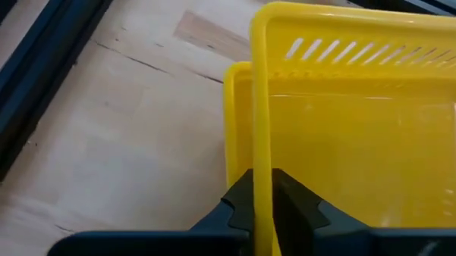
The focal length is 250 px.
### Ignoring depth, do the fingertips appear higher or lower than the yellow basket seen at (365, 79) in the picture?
Lower

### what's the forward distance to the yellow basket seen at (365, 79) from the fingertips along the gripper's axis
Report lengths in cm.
~5 cm

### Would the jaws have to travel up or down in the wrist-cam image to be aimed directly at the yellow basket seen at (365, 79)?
Up

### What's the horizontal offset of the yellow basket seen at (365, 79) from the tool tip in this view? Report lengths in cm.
Right: 6 cm

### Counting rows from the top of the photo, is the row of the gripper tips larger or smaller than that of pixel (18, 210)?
Smaller

